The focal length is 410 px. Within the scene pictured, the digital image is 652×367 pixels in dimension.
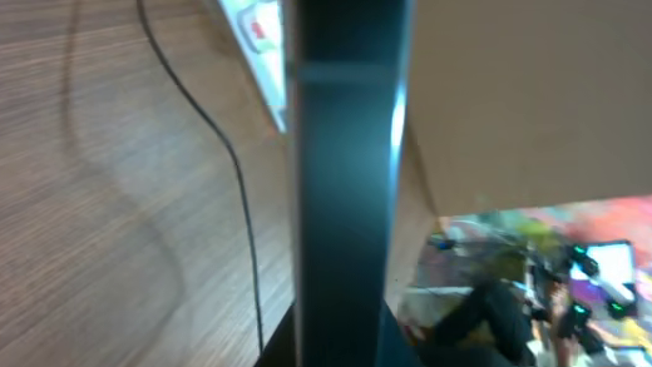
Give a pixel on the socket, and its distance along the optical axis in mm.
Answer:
[248,31], 430 mm

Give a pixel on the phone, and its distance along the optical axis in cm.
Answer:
(344, 170), 5.0 cm

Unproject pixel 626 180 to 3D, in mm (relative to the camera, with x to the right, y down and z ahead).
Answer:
(574, -5, 752)

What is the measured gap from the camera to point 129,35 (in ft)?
1.135

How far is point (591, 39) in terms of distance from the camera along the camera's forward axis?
65.3cm

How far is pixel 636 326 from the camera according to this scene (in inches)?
93.08

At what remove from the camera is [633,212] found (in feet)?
6.969

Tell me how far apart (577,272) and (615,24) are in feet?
6.291

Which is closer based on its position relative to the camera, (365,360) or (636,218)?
(365,360)

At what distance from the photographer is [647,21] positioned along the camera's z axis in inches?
24.12

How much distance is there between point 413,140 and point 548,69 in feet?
0.971

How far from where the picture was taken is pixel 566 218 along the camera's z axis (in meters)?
2.267

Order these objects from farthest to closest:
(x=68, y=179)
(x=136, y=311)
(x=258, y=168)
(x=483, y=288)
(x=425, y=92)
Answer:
(x=483, y=288), (x=425, y=92), (x=258, y=168), (x=136, y=311), (x=68, y=179)

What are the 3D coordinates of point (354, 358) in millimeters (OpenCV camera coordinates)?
(4, 26, 62)

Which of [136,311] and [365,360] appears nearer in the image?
[365,360]

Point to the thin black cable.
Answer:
(240, 183)

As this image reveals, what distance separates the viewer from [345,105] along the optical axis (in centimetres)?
4.6

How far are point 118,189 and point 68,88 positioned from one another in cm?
8.3

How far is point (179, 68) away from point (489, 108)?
607 millimetres

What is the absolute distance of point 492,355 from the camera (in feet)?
5.156
